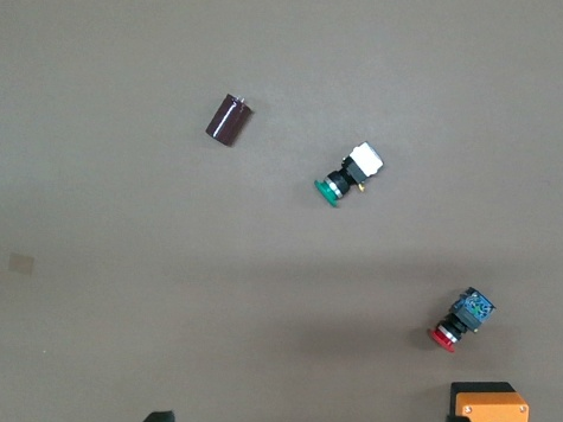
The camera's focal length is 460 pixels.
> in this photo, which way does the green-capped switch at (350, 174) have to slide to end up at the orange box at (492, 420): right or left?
right
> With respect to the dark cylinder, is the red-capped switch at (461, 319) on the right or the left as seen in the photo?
right
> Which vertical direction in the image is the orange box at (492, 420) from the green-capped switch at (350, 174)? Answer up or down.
down
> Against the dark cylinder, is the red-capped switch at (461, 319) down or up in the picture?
down
